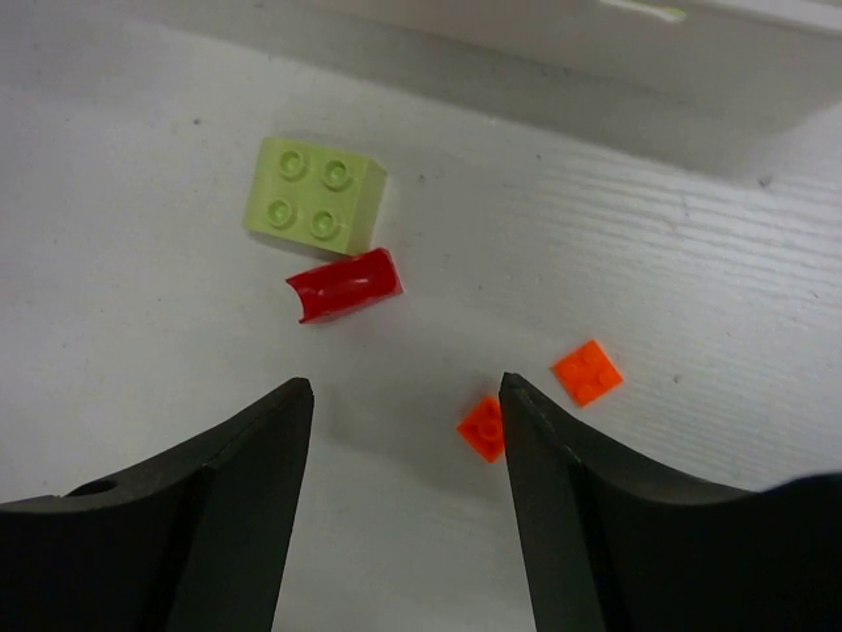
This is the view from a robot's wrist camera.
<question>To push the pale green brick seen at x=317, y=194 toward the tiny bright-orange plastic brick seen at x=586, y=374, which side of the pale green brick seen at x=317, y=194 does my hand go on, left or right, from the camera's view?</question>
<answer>left</answer>
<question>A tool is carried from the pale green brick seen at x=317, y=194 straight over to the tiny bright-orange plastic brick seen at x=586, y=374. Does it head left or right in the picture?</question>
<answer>right</answer>
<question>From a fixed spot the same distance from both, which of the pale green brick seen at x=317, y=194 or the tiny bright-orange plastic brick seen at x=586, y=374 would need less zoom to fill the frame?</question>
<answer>the pale green brick</answer>
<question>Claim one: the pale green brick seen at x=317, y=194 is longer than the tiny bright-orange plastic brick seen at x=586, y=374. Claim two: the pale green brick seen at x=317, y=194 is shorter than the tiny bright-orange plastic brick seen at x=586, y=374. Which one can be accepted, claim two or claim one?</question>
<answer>claim one</answer>
